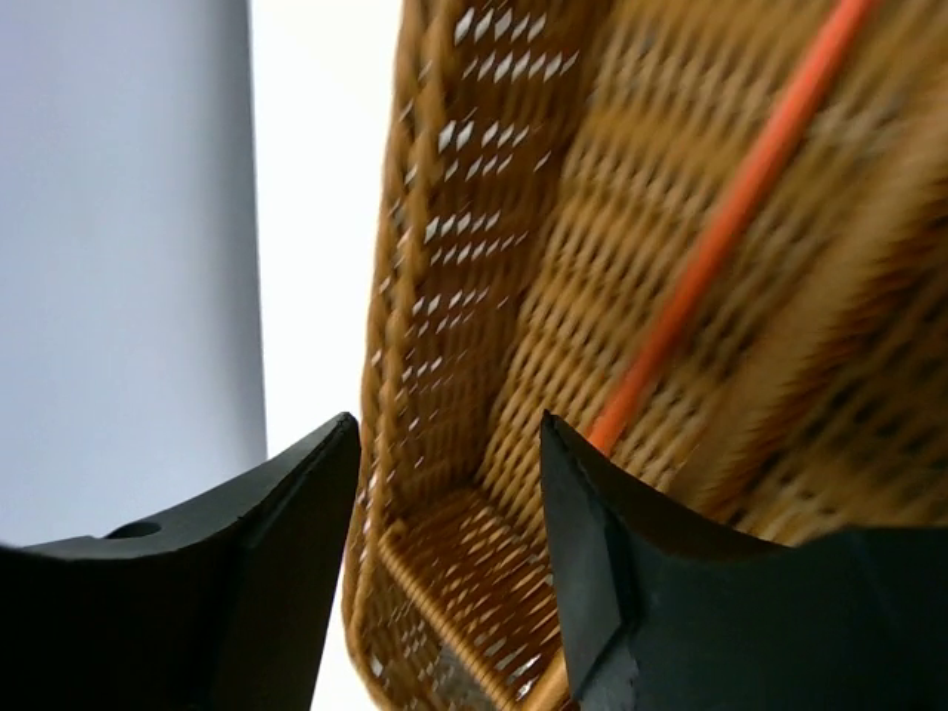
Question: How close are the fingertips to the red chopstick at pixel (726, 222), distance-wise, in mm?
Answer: About 86 mm.

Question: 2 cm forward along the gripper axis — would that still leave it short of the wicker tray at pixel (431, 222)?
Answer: Yes.

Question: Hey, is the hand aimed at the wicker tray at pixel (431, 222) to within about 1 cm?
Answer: No.

